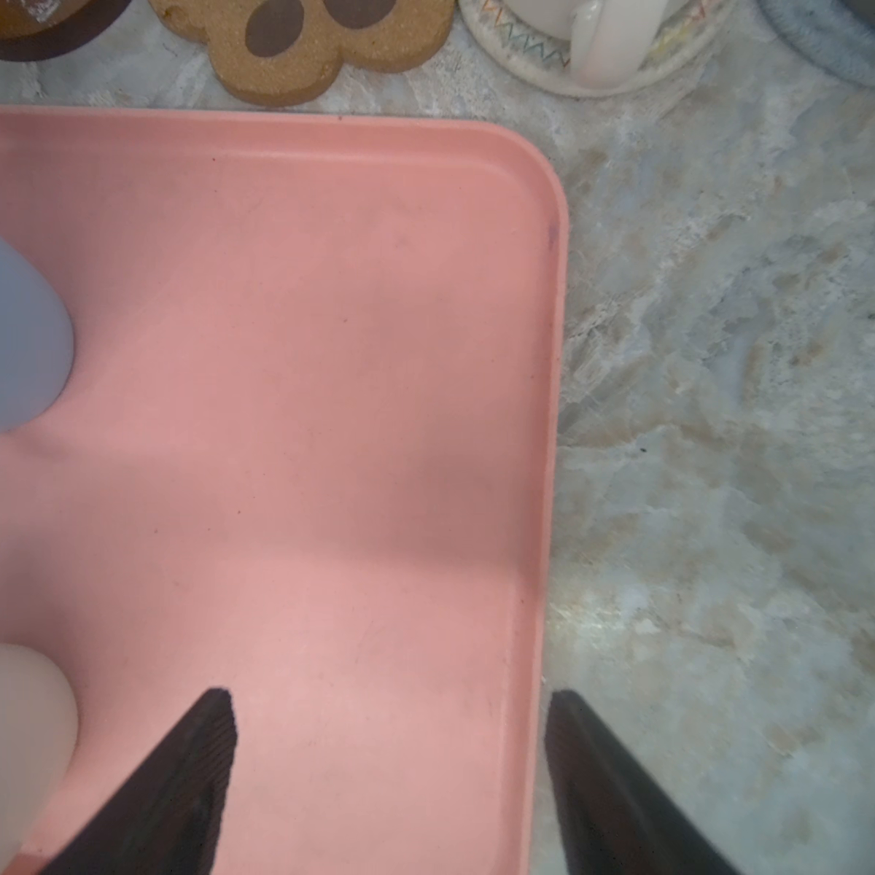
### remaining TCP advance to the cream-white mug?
9.7 cm

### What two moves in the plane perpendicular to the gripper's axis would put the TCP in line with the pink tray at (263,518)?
5.1 cm left, then 2.0 cm down

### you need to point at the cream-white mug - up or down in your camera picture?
up

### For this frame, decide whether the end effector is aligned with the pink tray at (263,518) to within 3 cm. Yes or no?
no

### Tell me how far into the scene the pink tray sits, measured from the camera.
18.5 cm

